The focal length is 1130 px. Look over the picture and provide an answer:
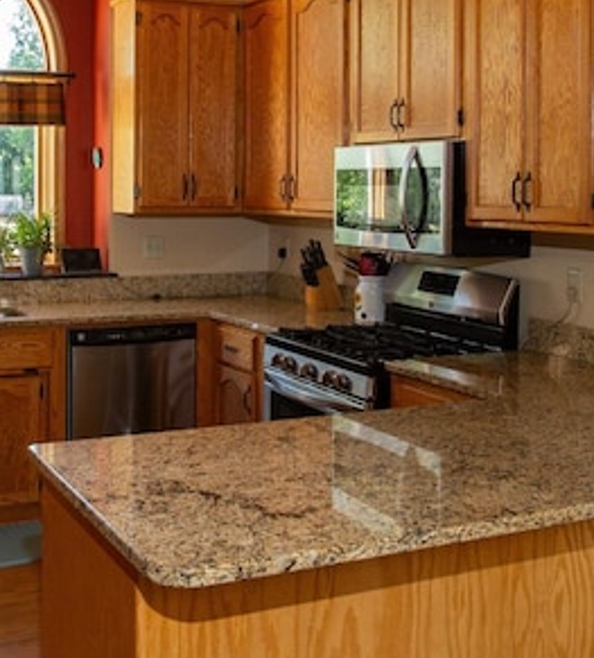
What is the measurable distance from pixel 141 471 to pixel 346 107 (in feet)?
8.33

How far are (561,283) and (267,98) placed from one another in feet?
5.76

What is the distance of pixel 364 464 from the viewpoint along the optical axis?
2295 millimetres

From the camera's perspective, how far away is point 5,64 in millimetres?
5389

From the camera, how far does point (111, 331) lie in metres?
4.81

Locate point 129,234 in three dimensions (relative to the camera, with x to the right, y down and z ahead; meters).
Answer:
(-0.81, -0.46, 5.42)

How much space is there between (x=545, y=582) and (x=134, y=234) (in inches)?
140

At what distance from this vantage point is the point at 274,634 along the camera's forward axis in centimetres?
195

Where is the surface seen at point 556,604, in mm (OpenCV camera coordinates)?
(505, 541, 2270)

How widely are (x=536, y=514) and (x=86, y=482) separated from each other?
80 centimetres

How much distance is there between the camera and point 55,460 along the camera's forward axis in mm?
2250

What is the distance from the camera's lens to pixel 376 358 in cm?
380

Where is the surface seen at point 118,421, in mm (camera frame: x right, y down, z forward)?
(-769, 399, 4822)

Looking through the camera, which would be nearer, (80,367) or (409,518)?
(409,518)

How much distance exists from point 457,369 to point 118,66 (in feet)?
8.06

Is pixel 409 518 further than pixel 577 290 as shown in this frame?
No

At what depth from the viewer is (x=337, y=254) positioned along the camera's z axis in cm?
515

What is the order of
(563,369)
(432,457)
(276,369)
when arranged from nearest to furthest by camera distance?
1. (432,457)
2. (563,369)
3. (276,369)

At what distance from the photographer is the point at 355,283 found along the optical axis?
4997 mm

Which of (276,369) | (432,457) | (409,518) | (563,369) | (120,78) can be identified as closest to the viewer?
(409,518)

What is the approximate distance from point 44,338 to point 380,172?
1.60 meters

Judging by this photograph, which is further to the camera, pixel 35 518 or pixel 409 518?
pixel 35 518

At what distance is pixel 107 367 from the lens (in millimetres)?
4793
